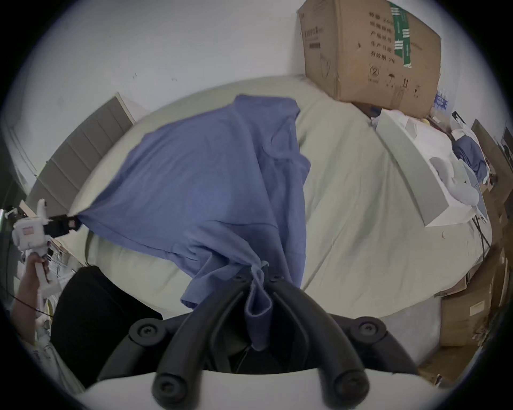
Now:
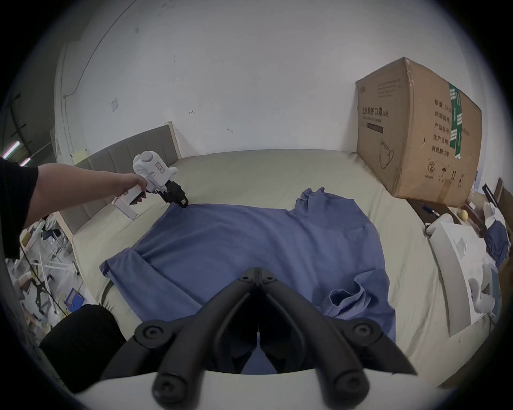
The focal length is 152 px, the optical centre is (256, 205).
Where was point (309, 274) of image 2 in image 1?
[230, 157]
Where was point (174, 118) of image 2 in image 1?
[120, 87]
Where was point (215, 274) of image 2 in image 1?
[156, 183]
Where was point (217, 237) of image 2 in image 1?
[160, 159]
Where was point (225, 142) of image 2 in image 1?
[172, 92]
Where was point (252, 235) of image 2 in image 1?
[186, 146]
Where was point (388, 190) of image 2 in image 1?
[331, 96]
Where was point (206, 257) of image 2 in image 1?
[151, 174]
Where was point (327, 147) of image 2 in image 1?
[274, 73]
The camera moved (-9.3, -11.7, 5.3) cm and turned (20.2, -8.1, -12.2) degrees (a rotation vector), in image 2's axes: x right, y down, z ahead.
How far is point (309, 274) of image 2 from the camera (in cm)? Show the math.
Same point in image 1: (230, 157)
Lens distortion: too large to triangulate
Estimated depth ≈ 24.4 cm
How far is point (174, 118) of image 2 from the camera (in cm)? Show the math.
Same point in image 1: (120, 87)
Lens distortion: too large to triangulate
Estimated depth ≈ 112.6 cm
